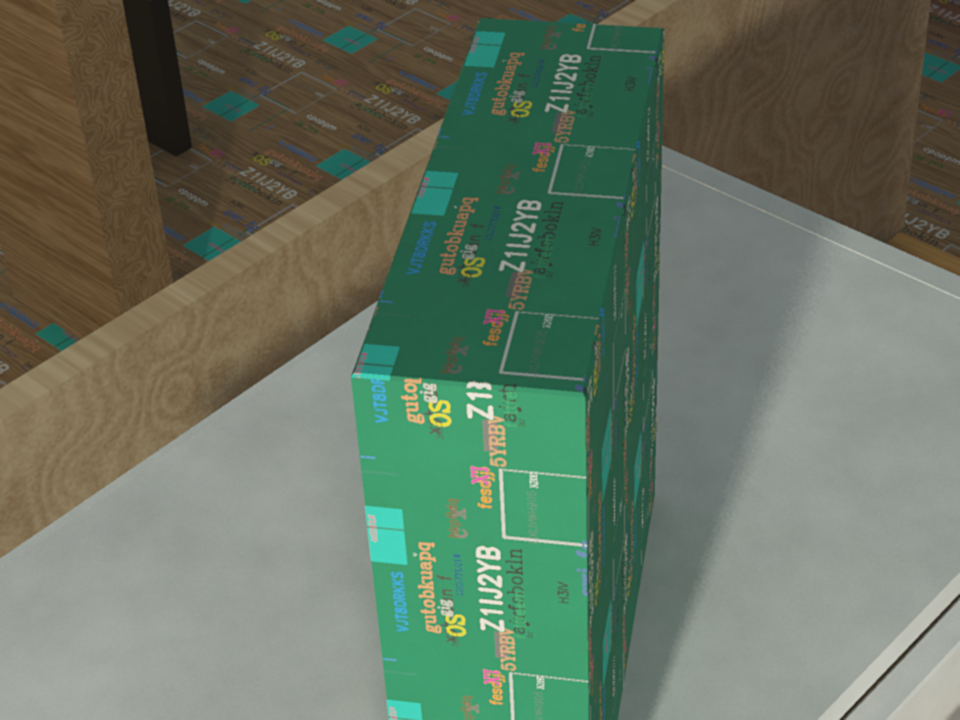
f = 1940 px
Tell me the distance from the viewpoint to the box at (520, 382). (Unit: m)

0.457 m

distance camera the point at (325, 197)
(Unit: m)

1.067 m

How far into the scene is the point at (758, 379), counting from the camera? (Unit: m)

0.751 m

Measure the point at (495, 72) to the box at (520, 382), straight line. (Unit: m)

0.139 m

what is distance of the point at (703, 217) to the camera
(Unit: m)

0.834 m

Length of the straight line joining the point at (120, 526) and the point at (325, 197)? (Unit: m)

0.396 m

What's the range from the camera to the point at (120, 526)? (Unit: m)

0.703 m

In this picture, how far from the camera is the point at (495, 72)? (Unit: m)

0.563 m

